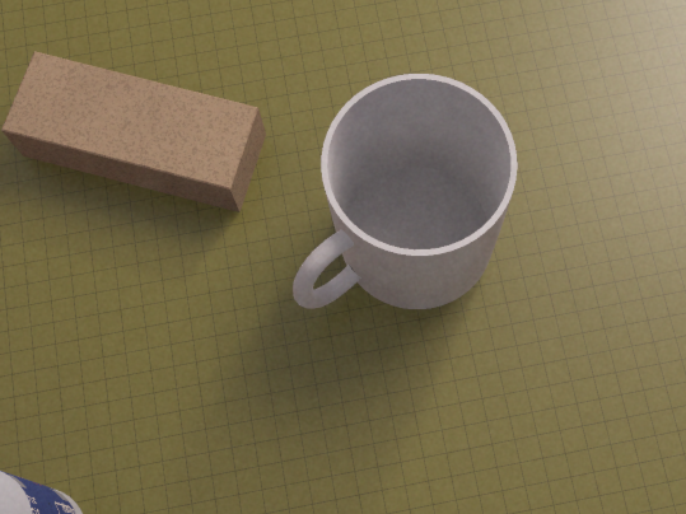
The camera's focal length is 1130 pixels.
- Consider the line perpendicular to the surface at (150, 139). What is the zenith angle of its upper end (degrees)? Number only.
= 0
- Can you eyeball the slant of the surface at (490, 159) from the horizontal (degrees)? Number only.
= 89
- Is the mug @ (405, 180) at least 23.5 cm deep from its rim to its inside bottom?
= No.
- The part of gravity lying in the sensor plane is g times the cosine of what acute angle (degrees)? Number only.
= 73
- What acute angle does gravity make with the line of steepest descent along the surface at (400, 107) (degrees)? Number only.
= 1
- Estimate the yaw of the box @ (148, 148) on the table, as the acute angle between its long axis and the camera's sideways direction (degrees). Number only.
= 16
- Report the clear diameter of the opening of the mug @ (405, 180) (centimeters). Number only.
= 8.8
